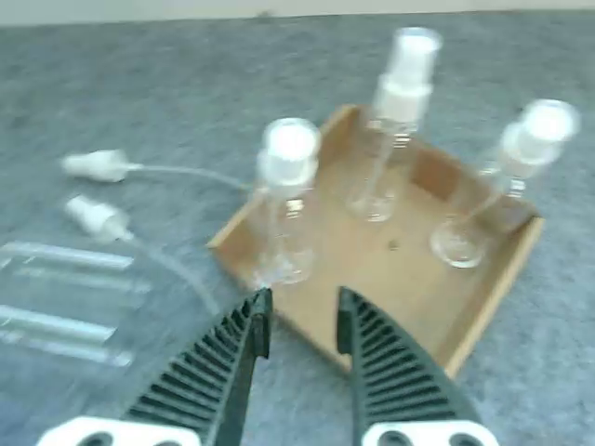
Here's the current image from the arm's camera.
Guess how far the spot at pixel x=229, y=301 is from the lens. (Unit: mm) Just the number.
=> 284
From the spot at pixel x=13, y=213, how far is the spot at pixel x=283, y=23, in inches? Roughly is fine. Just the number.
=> 11
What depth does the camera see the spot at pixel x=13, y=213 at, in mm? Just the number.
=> 315
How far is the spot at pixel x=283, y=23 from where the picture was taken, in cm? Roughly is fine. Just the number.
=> 42
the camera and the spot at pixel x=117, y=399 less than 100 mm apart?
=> No
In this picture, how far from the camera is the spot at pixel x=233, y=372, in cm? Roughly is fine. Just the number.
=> 10
